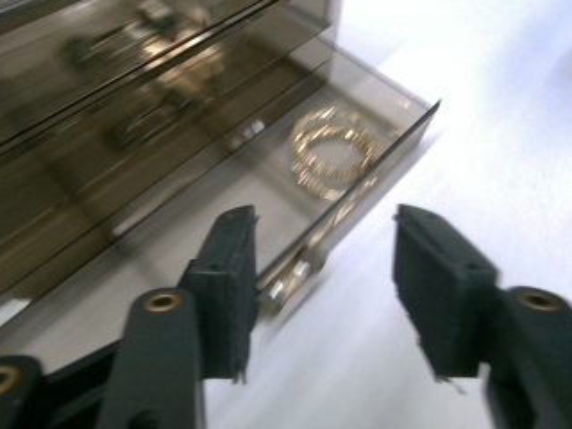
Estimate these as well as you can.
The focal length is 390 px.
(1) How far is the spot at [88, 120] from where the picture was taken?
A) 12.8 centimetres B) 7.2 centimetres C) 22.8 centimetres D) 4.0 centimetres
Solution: A
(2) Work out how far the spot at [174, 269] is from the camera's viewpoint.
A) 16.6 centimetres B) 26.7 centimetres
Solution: A
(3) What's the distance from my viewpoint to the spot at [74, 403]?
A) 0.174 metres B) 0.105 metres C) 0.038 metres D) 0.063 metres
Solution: D
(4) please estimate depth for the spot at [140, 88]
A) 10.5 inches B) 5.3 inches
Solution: B
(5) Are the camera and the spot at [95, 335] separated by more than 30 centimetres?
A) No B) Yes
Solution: A
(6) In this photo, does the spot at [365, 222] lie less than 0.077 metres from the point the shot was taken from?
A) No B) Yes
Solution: A
